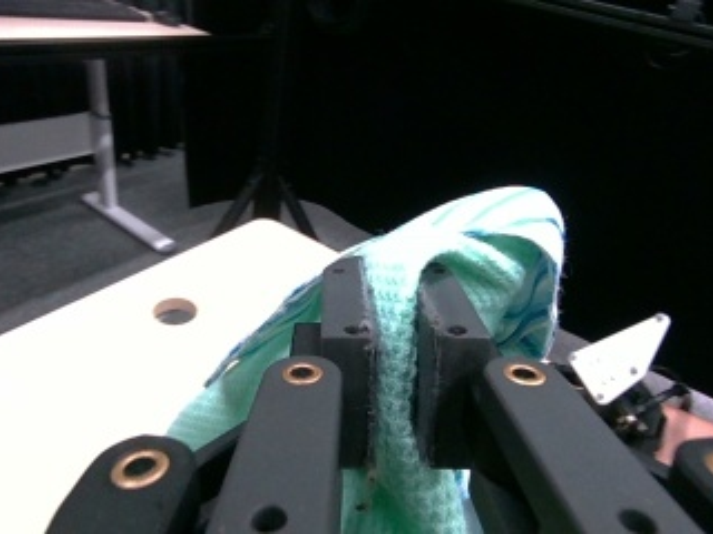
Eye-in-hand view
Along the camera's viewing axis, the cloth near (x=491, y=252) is 0.114 m out.
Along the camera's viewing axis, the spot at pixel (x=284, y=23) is 1.510 m out.
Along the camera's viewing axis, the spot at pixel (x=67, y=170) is 2.148 m out.
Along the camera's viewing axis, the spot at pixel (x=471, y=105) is 1.397 m out.
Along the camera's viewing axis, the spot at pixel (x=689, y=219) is 1.193 m out.
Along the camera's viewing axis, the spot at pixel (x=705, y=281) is 1.223 m out.
